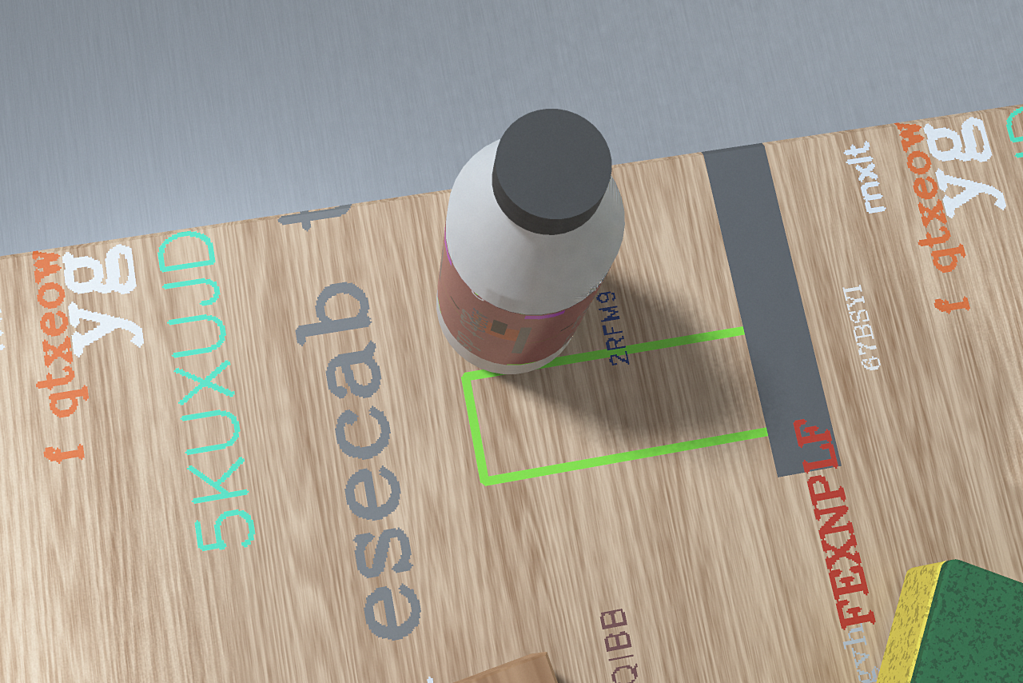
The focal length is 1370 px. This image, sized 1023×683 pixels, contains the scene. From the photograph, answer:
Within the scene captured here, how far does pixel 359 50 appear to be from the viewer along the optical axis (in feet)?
4.784

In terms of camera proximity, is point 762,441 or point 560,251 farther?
point 762,441

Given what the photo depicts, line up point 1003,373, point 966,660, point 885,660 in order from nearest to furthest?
point 966,660
point 885,660
point 1003,373

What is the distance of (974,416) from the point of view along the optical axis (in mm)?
490

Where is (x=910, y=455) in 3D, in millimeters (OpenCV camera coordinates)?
(141, 40, 484)

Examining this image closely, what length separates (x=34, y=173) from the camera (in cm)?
139.6

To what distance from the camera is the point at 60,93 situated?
1418mm

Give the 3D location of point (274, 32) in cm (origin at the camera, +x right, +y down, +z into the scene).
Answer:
(-25.1, -32.7, 145.5)

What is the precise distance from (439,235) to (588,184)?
0.477ft

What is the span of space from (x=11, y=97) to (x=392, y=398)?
3.565 ft

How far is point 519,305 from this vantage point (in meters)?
0.391

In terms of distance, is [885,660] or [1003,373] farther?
[1003,373]

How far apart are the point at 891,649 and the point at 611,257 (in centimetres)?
17.6

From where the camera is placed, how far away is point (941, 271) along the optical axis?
0.501 m

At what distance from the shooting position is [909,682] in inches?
17.12

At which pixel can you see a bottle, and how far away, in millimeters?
[528, 241], 366 millimeters

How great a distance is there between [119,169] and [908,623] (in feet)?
3.686

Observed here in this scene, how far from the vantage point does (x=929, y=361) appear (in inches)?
19.41
